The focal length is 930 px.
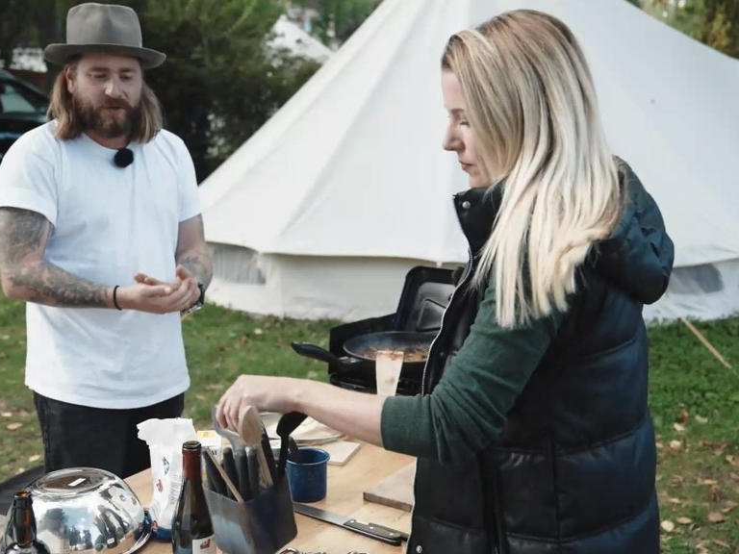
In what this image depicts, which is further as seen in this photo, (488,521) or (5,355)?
(5,355)

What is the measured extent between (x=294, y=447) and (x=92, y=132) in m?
1.20

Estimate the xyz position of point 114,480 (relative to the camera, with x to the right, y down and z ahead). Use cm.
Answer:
(-57, 46, 209)

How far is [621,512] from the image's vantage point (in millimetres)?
1812

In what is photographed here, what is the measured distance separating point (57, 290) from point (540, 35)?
1.64 metres

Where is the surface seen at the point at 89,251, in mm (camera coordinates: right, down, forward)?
(-862, -79, 2842)

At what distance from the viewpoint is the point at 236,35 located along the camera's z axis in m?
13.4

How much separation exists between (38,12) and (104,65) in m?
11.4

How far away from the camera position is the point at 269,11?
1410cm

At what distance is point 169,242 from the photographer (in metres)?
3.06

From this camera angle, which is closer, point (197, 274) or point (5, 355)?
point (197, 274)

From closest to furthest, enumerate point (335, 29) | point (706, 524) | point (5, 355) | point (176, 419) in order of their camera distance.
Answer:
point (176, 419), point (706, 524), point (5, 355), point (335, 29)

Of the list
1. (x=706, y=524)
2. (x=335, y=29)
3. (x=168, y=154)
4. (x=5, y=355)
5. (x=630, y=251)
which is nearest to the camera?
(x=630, y=251)

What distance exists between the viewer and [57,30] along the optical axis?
13.4 m

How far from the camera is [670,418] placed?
19.1 ft

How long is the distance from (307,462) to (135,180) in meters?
1.10

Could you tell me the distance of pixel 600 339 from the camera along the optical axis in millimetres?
1692

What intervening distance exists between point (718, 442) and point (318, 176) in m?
3.86

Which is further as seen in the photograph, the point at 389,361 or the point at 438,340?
the point at 389,361

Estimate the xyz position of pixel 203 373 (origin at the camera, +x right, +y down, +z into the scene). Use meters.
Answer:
(-1.19, 0.69, 6.62)

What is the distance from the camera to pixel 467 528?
1.78 m

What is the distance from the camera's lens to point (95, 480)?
6.73ft

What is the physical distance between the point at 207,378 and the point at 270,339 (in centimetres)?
106
